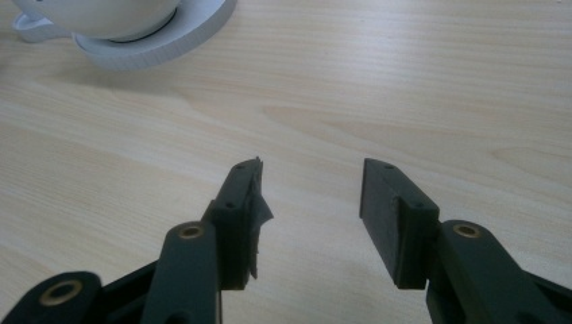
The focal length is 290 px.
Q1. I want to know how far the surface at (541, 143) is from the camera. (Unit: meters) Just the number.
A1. 0.163

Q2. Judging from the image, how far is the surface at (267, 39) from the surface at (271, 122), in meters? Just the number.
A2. 0.092

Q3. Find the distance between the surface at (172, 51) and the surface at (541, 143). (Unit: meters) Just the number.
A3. 0.277

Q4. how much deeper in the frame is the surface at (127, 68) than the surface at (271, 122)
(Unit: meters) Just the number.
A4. 0.060

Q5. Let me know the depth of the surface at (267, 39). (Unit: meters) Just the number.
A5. 0.254

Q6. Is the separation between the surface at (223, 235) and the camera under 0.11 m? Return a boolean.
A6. true

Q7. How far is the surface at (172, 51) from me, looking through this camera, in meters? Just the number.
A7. 0.260

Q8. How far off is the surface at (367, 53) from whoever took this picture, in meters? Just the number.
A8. 0.224

